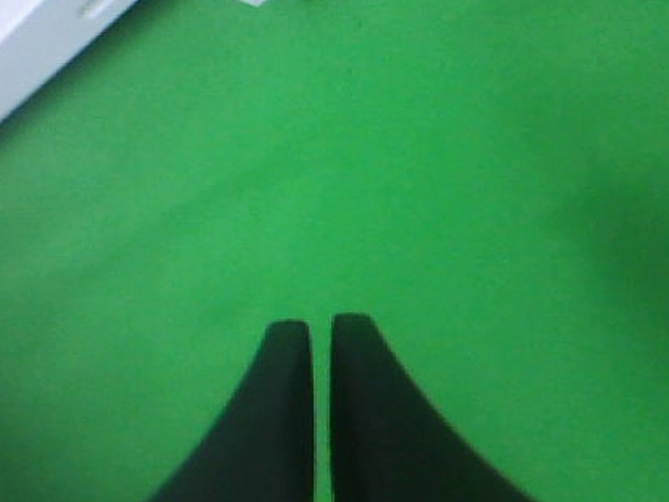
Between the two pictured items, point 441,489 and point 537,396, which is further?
point 537,396

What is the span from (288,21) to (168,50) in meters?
0.052

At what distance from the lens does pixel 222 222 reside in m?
0.252

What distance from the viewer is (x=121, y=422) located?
27.4 cm

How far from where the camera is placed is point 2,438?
1.020ft

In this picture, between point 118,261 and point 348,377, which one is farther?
point 118,261

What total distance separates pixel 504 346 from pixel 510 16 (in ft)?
0.269

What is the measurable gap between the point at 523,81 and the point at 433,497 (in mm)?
142

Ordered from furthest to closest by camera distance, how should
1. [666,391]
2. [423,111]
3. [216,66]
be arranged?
1. [216,66]
2. [423,111]
3. [666,391]

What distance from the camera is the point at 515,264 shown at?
0.648 ft

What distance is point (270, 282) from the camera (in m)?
0.240

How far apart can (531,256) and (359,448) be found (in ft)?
0.391

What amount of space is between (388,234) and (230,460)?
0.141 metres

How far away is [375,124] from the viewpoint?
222 millimetres

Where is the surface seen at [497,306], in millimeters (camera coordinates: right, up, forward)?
(39, -13, 200)

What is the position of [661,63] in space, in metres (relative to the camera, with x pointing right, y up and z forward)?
(0.073, 0.042, 0.181)

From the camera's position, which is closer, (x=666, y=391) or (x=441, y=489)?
(x=441, y=489)

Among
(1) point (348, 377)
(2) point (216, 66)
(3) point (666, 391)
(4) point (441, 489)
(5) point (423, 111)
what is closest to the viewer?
(4) point (441, 489)

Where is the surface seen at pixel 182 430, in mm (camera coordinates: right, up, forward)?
(-48, -56, 258)

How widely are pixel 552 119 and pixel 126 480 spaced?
7.01 inches

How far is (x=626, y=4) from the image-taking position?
7.31 inches

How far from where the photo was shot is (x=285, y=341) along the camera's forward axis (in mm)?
111

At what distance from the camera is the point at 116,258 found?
0.278 m
